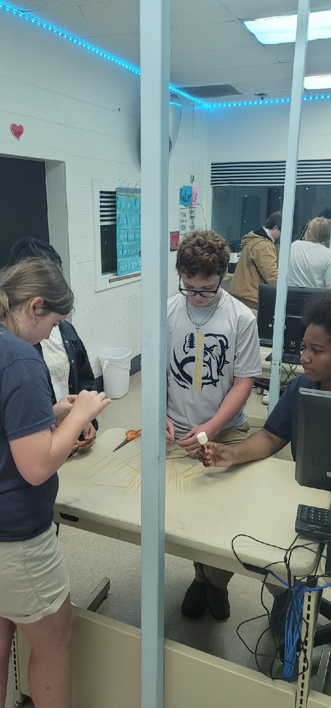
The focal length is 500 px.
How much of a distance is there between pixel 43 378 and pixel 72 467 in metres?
0.58

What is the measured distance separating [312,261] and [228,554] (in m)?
2.89

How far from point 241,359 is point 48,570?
90 cm

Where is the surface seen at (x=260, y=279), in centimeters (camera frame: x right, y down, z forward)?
(82, -64, 431)

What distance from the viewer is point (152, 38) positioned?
2.83ft

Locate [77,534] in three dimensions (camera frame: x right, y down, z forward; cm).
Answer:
(-45, 92, 254)

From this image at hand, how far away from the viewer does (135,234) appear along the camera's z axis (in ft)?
15.1

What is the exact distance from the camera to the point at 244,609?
202 centimetres

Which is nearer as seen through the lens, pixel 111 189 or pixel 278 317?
pixel 278 317

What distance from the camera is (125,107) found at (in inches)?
164

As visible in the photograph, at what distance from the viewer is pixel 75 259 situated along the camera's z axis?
3758 millimetres

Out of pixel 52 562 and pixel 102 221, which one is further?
pixel 102 221

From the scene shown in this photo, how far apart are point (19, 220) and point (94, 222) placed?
0.75 m

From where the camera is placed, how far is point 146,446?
1.07 meters

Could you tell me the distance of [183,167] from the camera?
5.46m

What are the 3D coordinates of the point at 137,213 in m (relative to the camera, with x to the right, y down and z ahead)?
(-0.26, -1.28, 4.53)

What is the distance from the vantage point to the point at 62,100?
3380mm

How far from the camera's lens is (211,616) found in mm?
1989

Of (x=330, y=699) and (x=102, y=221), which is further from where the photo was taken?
(x=102, y=221)

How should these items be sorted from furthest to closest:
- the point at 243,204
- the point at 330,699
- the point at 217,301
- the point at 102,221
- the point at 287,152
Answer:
the point at 243,204, the point at 102,221, the point at 287,152, the point at 217,301, the point at 330,699

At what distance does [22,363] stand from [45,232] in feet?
9.15

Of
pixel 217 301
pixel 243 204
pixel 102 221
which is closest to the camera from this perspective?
pixel 217 301

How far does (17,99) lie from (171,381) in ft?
7.22
